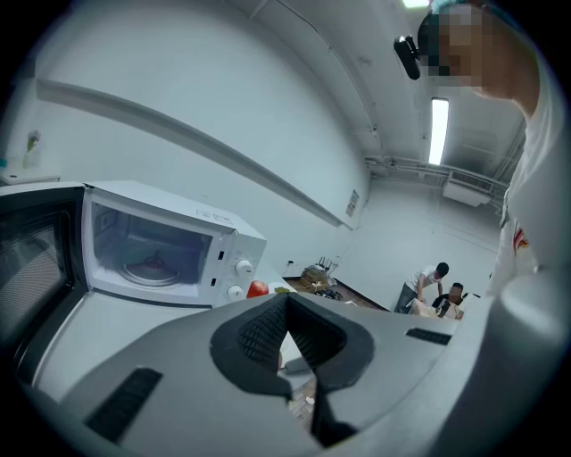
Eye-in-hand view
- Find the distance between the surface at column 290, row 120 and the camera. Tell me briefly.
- 1.25m or so.
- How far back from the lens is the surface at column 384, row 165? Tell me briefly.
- Its depth is about 2.35m.
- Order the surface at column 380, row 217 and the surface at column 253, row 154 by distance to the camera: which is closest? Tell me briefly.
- That's the surface at column 253, row 154.
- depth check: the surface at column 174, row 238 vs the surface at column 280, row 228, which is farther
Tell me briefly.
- The more distant is the surface at column 280, row 228.
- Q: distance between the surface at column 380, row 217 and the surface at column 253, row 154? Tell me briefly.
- Around 3.11m, point to point.
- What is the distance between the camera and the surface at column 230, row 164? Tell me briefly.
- Looks like 1.18m.
